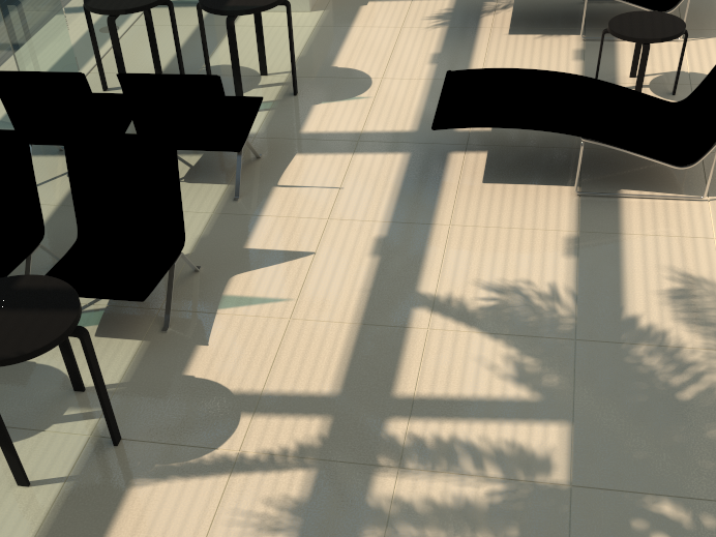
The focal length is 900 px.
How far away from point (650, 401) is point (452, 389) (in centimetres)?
101

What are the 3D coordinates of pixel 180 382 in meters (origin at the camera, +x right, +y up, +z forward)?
(-0.98, -0.62, 4.97)

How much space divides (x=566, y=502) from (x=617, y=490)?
0.26 metres

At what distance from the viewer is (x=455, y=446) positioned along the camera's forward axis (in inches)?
176

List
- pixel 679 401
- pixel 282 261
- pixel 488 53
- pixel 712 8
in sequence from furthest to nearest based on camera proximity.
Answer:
pixel 712 8 > pixel 488 53 > pixel 282 261 > pixel 679 401

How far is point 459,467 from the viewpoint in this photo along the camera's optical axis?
4.35 meters

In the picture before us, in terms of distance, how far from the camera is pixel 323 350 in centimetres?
516

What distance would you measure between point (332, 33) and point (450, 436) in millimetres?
5494

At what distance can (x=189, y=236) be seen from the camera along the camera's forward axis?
6254 millimetres

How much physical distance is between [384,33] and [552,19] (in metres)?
1.53

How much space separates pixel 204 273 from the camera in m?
5.87

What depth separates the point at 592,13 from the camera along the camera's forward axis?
9156mm

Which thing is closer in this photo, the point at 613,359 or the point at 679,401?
the point at 679,401

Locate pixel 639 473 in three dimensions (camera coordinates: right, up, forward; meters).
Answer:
(1.35, -0.96, 4.27)

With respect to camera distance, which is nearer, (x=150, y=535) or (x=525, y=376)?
(x=150, y=535)

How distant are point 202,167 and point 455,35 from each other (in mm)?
3030

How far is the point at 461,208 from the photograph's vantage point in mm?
6389

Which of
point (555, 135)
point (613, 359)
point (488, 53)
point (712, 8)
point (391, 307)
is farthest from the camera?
point (712, 8)

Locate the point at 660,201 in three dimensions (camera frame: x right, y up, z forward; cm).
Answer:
(200, 41, 635)

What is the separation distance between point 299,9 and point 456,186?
376 cm

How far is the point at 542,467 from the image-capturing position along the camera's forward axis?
4.33 metres

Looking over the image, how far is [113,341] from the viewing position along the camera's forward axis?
17.4ft

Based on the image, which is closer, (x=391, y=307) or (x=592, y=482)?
(x=592, y=482)
